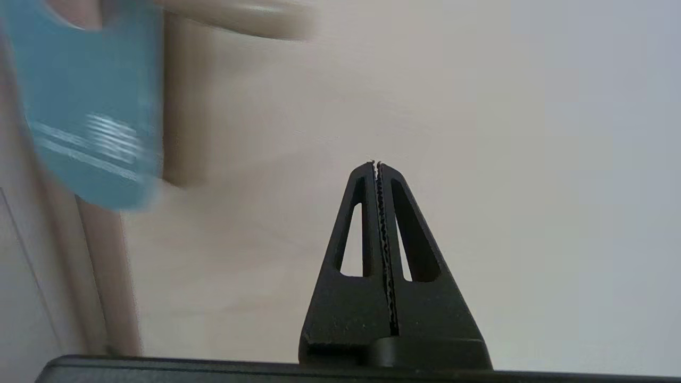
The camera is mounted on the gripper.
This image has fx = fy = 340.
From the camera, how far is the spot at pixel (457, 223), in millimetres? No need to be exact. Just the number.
199

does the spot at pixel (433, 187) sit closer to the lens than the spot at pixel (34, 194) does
yes

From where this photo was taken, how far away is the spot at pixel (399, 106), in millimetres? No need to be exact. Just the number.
198

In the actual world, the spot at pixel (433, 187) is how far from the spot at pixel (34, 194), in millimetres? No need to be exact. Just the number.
678

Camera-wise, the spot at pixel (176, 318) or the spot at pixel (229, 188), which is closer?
spot at pixel (229, 188)

